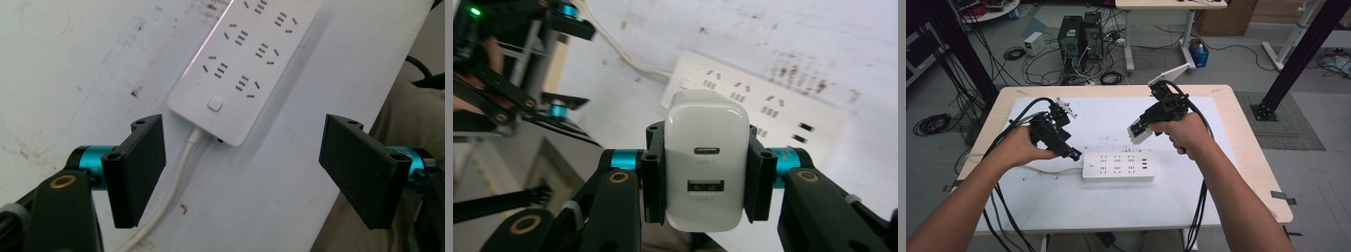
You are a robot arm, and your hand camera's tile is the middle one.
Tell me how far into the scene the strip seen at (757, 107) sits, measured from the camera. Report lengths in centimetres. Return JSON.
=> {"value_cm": 26.7}
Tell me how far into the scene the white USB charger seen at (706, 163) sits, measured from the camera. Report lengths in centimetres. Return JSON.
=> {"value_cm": 8.6}
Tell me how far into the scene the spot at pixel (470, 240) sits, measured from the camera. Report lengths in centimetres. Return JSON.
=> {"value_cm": 235.7}
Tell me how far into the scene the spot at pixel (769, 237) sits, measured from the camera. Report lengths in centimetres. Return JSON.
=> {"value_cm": 27.9}
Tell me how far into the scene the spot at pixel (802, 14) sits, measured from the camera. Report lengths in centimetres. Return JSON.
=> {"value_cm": 27.4}
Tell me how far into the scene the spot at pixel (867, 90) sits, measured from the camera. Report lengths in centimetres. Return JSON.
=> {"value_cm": 23.8}
